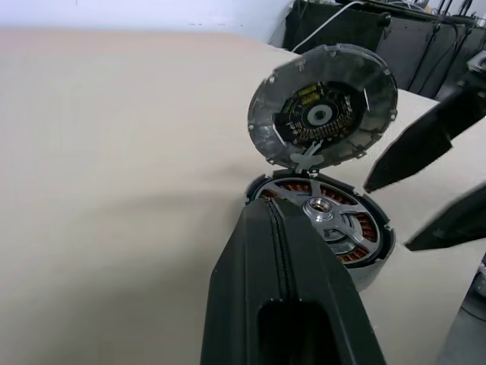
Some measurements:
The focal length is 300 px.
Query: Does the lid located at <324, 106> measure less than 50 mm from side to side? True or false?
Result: False
